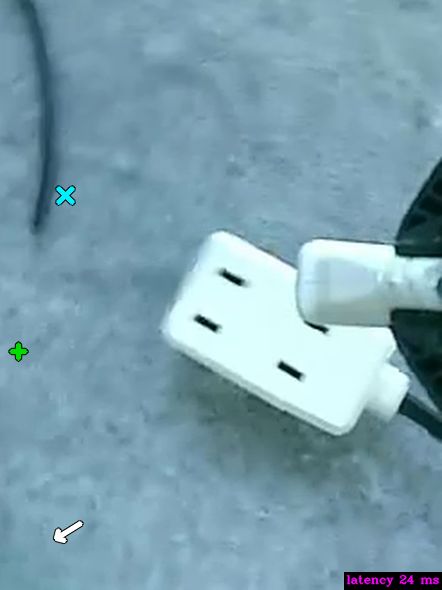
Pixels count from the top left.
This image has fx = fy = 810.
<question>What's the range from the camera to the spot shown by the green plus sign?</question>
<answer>about 19.4 cm</answer>
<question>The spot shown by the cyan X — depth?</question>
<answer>about 20.2 cm</answer>
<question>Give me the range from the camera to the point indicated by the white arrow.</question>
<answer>about 18.8 cm</answer>
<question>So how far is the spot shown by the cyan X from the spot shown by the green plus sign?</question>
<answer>about 4.0 cm</answer>
